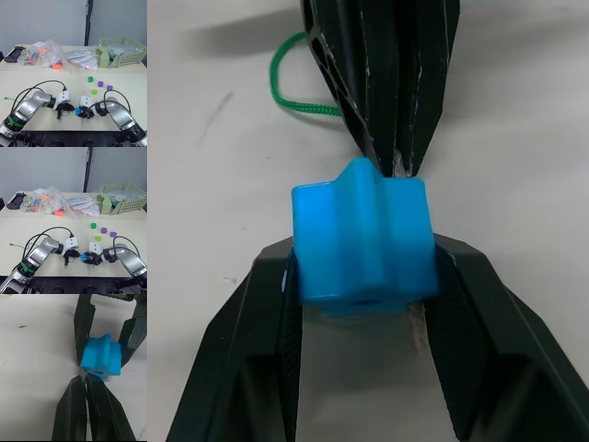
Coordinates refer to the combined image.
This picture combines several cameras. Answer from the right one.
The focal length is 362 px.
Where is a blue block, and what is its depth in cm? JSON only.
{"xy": [362, 243], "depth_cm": 7.0}
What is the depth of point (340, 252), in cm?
7.5
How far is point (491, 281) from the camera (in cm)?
6.7
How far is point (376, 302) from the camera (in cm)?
8.0
